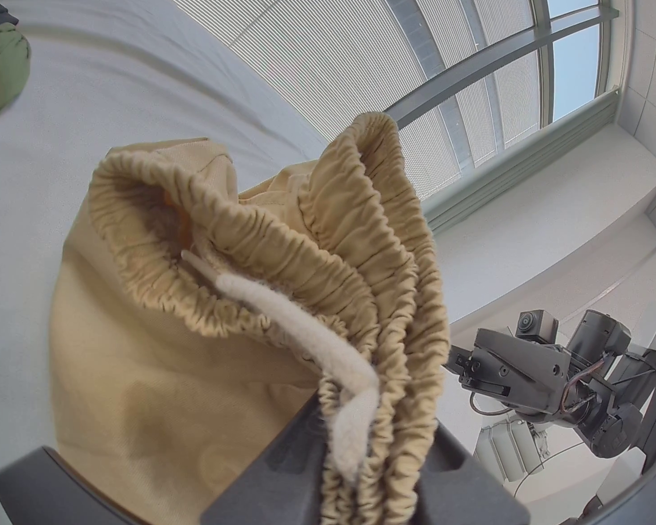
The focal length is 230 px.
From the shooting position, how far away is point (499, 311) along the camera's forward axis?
1.892 meters

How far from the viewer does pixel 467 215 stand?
177.0 cm

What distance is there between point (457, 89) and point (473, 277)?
1377mm

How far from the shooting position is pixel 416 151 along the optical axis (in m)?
1.369

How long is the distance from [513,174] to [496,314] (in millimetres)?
1397

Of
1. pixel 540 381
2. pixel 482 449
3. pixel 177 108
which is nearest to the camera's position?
pixel 540 381

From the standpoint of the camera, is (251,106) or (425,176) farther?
(425,176)

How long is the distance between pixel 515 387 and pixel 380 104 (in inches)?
57.84

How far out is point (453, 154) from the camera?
1.427 m

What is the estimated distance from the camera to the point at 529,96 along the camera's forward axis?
3.528 feet

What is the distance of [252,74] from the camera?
0.712 meters

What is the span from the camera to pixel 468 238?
174.7cm

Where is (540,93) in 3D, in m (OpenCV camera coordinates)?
(1.564, -1.321, 1.063)

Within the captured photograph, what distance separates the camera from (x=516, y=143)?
4.520 ft

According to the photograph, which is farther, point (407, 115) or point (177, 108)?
point (407, 115)

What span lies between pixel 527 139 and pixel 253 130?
196.2 centimetres

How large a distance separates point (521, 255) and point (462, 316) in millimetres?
701

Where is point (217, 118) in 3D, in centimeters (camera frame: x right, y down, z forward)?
(-20.8, -26.1, 36.9)

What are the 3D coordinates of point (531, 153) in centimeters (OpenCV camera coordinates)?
(158.5, -88.8, 131.6)

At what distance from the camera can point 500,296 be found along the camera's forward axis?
1.508m

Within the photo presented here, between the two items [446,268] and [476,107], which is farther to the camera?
[446,268]

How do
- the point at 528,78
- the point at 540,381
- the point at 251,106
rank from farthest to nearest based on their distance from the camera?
the point at 528,78 → the point at 251,106 → the point at 540,381

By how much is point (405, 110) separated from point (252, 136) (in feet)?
3.550
